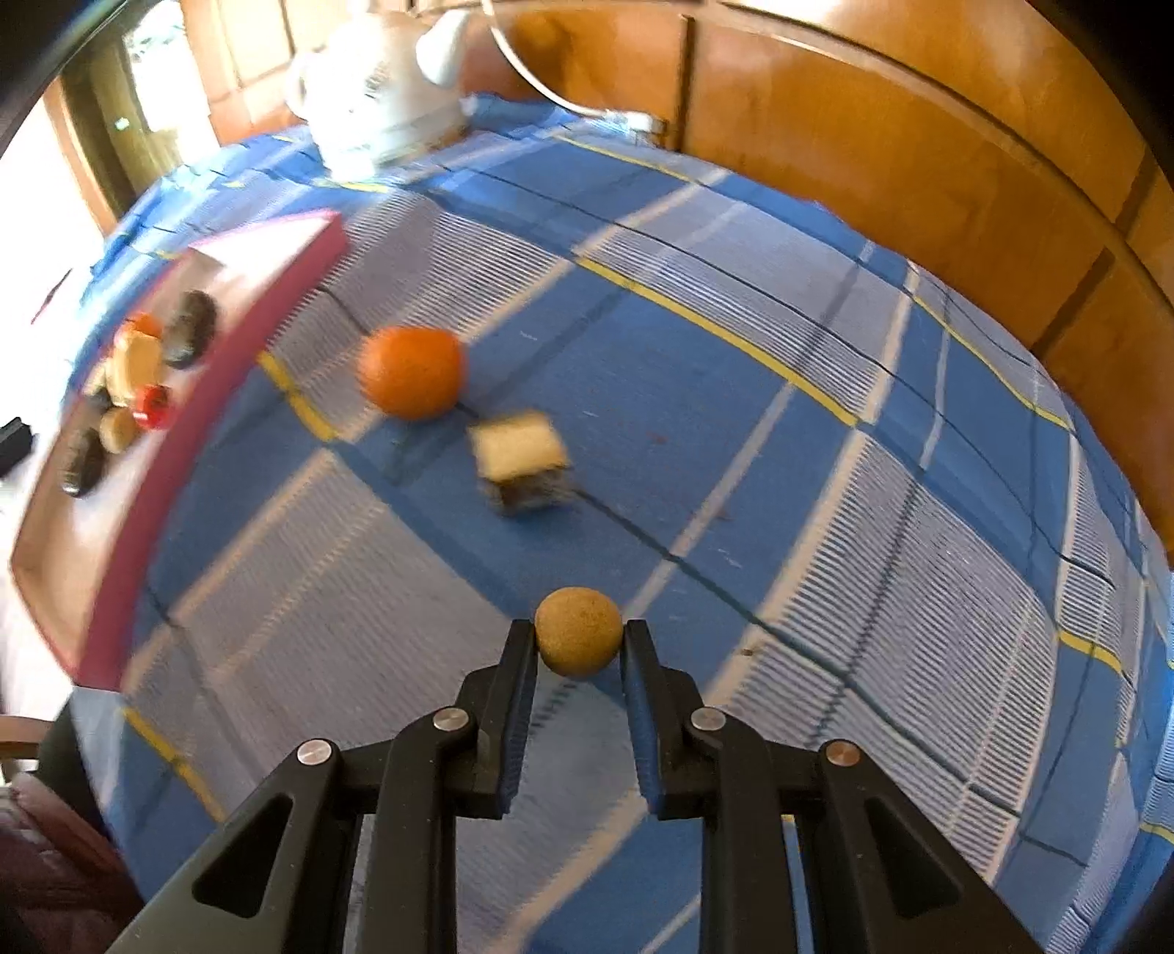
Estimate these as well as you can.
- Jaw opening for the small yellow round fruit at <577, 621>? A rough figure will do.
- 0.02 metres
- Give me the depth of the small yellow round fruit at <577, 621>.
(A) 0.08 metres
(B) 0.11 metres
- B
